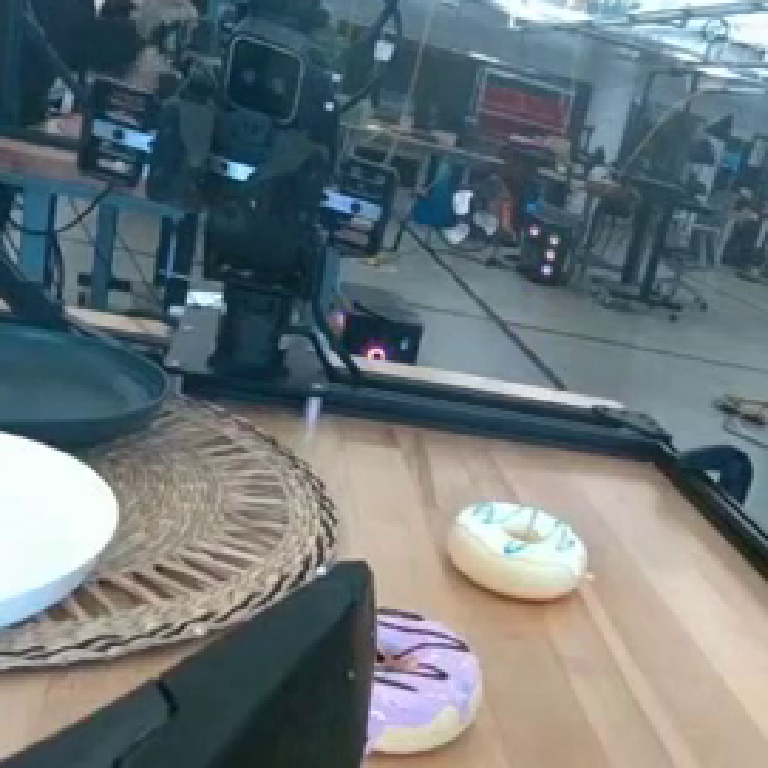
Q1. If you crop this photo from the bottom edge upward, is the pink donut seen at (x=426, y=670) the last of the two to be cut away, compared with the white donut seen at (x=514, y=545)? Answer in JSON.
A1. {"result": "no"}

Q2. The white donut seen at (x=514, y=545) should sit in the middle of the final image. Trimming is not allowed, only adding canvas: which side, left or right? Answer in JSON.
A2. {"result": "right"}

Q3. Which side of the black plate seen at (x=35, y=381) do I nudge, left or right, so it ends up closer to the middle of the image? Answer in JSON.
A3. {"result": "left"}

